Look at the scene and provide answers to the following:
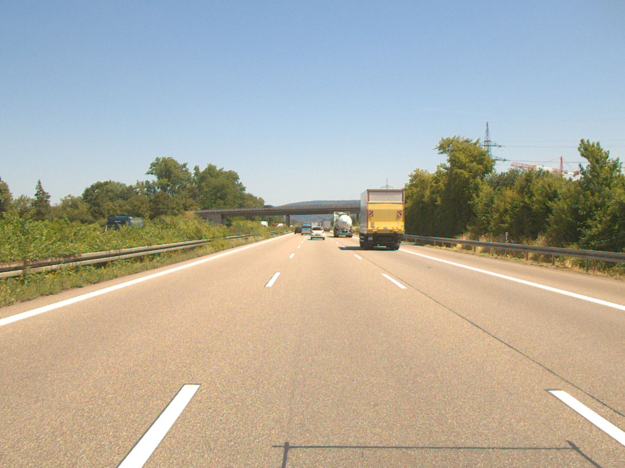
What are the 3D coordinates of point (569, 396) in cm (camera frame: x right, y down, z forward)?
(235, 142, 685)

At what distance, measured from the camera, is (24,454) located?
5.10m

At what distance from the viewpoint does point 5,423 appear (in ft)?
18.9

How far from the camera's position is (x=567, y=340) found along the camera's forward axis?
10.3 meters

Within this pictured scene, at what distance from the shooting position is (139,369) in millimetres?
7995

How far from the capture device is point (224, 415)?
19.9ft

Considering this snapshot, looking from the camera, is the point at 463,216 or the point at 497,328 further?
the point at 463,216

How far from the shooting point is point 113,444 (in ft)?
17.6

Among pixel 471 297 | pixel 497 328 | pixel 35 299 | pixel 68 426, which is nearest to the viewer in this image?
pixel 68 426

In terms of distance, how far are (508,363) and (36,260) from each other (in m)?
11.8

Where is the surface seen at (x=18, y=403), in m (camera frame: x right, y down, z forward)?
(-2.49, 1.37, 6.46)

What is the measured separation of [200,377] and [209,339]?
254 cm

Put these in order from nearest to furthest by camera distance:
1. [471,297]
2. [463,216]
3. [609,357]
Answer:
[609,357]
[471,297]
[463,216]

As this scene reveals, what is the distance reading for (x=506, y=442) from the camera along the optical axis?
533cm

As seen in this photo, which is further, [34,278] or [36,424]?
[34,278]

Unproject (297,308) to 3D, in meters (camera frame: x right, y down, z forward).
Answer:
(-0.28, 1.32, 13.95)

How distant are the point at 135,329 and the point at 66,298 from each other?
16.7ft

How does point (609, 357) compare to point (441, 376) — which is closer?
point (441, 376)

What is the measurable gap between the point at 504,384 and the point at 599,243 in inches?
1089

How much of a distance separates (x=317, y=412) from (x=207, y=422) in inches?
35.2

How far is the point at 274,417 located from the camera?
6.02 meters

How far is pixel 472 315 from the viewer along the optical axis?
1312 cm

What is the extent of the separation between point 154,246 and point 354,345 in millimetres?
20221
